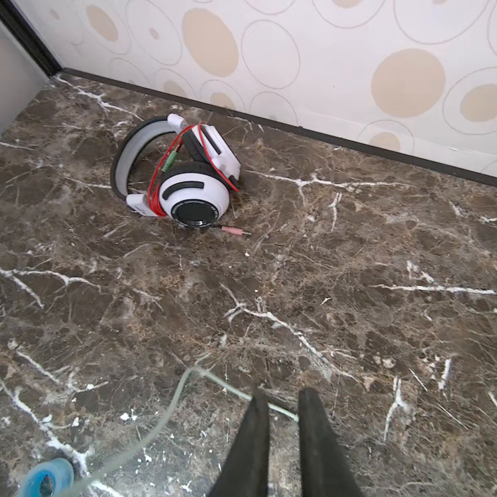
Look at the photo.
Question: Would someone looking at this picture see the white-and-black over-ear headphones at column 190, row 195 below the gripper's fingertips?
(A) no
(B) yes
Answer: (A)

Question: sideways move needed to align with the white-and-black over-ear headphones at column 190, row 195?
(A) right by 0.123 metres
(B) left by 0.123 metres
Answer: (B)

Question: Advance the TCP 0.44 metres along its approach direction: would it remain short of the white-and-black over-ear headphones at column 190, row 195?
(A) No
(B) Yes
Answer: (A)

